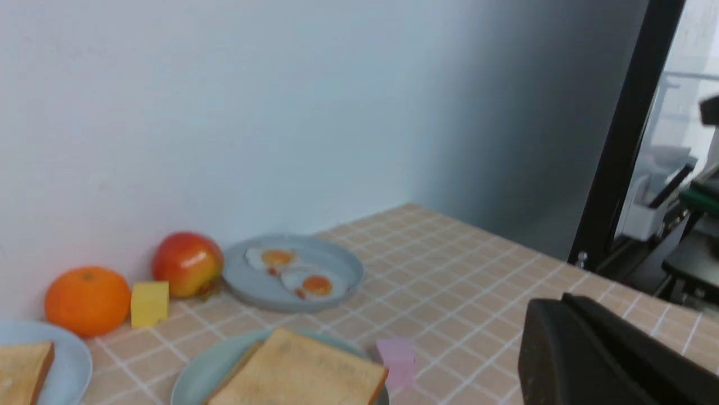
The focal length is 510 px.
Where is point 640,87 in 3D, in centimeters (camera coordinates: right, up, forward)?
(40.0, 17.5, 73.8)

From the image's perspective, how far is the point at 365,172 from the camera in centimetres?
86.3

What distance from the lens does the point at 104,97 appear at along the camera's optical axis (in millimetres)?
507

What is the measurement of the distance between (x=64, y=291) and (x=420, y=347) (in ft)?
1.26

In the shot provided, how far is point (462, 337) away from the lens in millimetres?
635

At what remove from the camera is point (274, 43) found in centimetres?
63.7

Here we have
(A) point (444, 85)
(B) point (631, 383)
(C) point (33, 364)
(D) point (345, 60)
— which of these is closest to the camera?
(B) point (631, 383)

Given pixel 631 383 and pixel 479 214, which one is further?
pixel 479 214

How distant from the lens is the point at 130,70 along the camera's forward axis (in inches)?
20.33

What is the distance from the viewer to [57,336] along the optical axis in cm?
48.5

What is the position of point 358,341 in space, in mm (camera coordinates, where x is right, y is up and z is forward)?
(-5, -155, 593)

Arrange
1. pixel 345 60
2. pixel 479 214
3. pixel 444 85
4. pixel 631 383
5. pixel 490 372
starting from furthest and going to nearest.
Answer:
pixel 479 214 > pixel 444 85 > pixel 345 60 > pixel 490 372 > pixel 631 383

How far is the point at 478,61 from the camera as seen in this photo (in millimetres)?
992

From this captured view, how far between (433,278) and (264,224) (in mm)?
268

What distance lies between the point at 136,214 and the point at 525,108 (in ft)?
3.07

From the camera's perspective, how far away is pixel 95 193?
533mm

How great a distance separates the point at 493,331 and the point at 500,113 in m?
0.61

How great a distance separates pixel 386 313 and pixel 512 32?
2.246 feet

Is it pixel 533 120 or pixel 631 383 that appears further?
pixel 533 120

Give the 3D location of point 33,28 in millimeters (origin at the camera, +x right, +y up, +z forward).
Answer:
(-286, 157, 442)

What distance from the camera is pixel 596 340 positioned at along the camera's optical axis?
3.82 inches

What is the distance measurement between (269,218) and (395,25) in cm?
35.6
